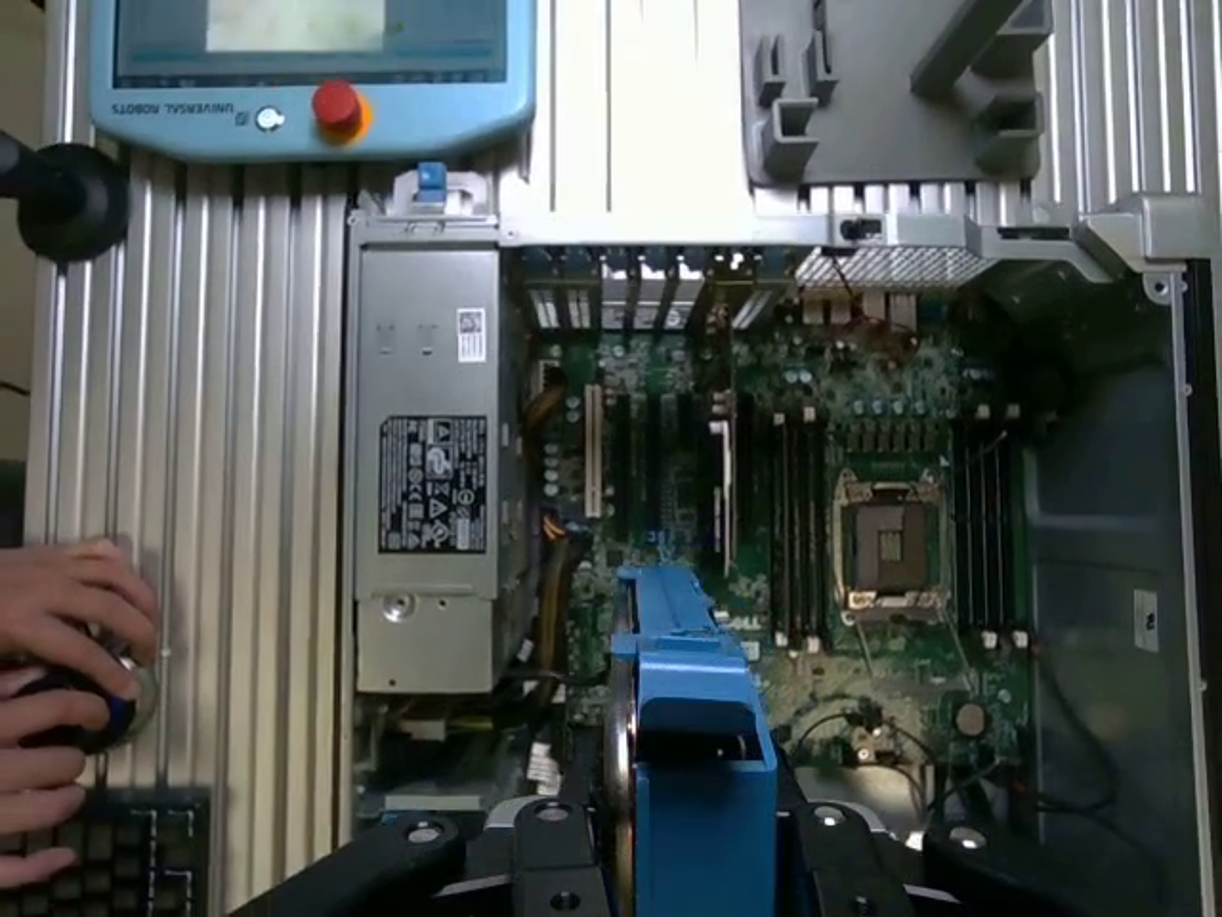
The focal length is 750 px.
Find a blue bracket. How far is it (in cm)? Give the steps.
Position in the image: (707, 810)
Endpoints: (636, 746), (769, 734)
Apparent size = √((769 − 636)² + (746 − 734)²) = 134 px
True size ≈ 1.9 cm
Distance = focal length × true size ÷ apparent size = 750 × 1.9 ÷ 134 = 10.6 cm
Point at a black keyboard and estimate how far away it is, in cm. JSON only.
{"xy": [142, 841], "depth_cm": 47.3}
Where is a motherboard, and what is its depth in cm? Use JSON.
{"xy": [821, 457], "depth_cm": 49.9}
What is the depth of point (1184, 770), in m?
0.354
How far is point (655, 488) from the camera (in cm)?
49.9
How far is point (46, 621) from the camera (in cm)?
45.3
